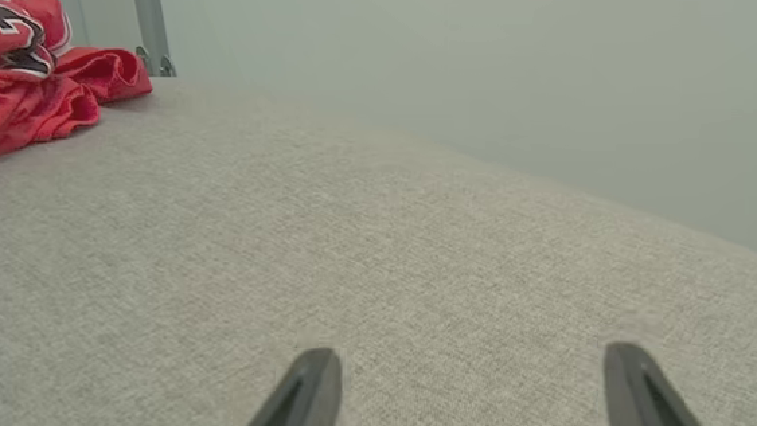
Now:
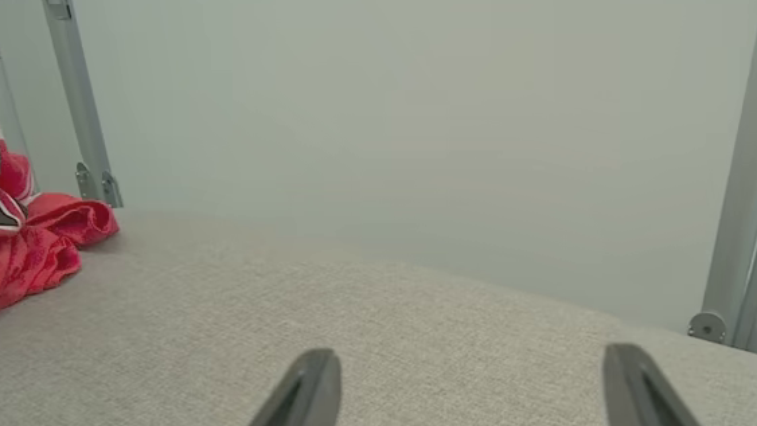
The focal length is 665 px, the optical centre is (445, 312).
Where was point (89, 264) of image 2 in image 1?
[110, 119]
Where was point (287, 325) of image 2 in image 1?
[317, 197]
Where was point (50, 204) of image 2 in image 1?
[79, 54]
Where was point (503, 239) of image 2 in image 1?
[578, 156]
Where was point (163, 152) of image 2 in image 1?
[221, 38]
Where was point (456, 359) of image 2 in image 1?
[517, 253]
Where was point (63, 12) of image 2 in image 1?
out of view
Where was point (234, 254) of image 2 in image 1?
[271, 124]
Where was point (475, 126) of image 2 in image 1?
[561, 21]
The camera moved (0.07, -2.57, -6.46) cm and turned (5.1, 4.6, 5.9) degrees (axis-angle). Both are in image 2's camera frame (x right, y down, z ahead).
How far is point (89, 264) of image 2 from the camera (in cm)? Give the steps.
In image 1: (110, 119)
Lens distortion: small
With the camera's turn undone = (110, 119) rotated by (-5.1, -4.6, -5.9) degrees = (32, 213)
Parallax in x = 32 - 89 = -57 px
Pixels from centre = 32 - 445 = -413 px
Depth = (focal length * move right - pixels from centre * move ahead) / parallax = (665 * 0.07 - (-413) * (-6.46)) / (-57) = (46.55 - 2667.98) / (-57) = -2621.43 / (-57) = 46.0 cm
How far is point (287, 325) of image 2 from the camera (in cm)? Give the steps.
In image 1: (317, 197)
Lens distortion: small
With the camera's turn undone = (317, 197) rotated by (-5.1, -4.6, -5.9) degrees = (254, 272)
Parallax in y = 272 - 325 = -53 px
Pixels from centre = 272 - 312 = -40 px
Depth = (focal length * move down - pixels from centre * move ahead) / parallax = (665 * (-2.57) - (-40) * (-6.46)) / (-53) = (-1709.05 - 258.4) / (-53) = -1967.45 / (-53) = 37.1 cm
